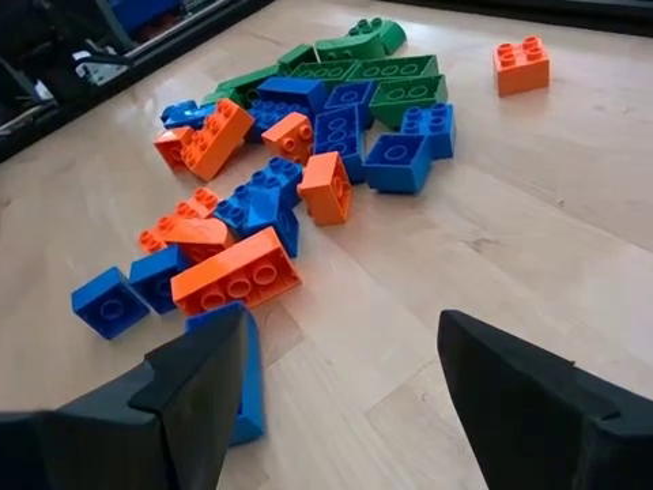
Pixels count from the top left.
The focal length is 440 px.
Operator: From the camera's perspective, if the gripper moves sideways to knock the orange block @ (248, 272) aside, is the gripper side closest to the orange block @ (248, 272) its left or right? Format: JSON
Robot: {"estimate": "left"}
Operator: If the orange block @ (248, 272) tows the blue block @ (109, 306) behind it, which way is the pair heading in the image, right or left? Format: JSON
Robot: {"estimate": "right"}
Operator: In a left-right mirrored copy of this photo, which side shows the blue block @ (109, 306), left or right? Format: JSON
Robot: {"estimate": "right"}
